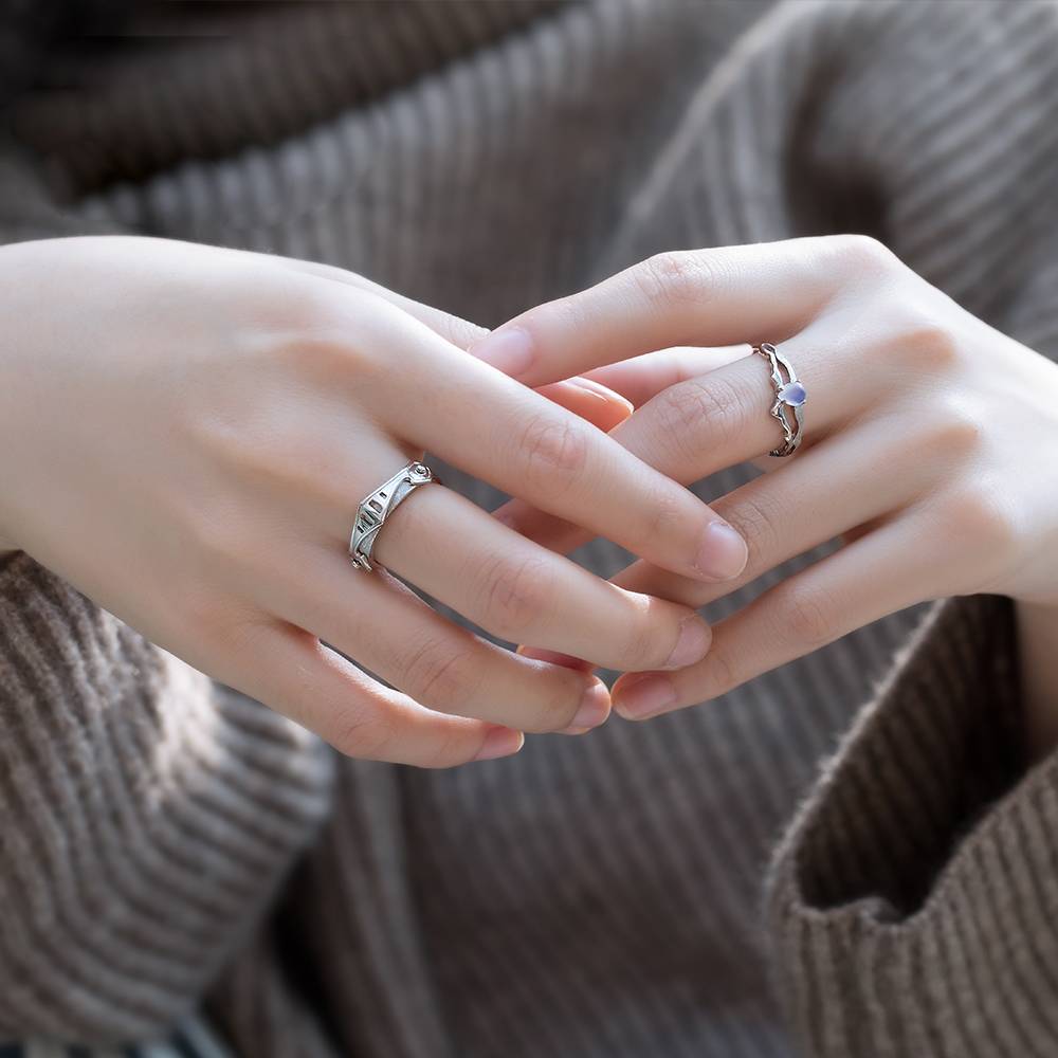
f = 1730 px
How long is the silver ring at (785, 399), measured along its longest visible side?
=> Best guess, 1.8 cm.
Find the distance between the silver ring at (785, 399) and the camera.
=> 27.6 cm or so.
